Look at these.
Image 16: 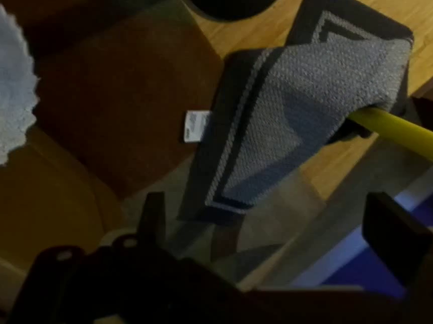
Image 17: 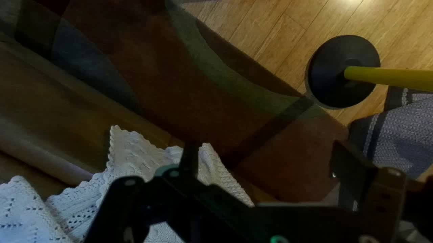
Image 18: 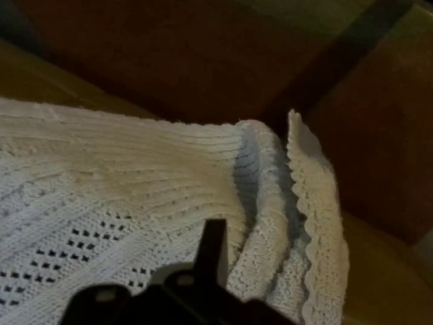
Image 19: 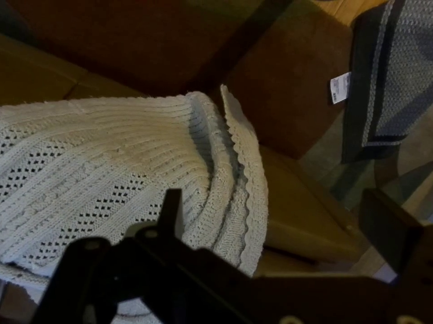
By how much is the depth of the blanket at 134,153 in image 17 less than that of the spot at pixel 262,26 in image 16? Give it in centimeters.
56.0 centimeters
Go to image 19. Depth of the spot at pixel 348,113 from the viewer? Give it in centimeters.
135.7 centimeters
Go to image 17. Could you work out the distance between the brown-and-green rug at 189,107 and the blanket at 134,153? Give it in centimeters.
64.6 centimeters
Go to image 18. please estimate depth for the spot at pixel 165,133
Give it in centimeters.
55.8 centimeters
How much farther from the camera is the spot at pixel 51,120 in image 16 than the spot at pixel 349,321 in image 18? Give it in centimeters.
60.7 centimeters
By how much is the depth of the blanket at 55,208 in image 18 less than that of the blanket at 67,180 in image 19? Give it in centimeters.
7.9 centimeters
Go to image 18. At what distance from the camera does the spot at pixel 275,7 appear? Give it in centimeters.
105.4 centimeters
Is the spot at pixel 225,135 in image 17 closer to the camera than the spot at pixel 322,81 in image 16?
no
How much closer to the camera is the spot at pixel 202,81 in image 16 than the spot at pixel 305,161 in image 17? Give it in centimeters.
17.8 centimeters
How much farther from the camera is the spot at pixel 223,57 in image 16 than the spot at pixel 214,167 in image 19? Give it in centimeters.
58.4 centimeters
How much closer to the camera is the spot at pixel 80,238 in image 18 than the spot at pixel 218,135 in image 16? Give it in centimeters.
83.9 centimeters
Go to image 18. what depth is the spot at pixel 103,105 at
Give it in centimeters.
85.1 centimeters
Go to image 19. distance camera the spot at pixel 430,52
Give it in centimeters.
115.5 centimeters
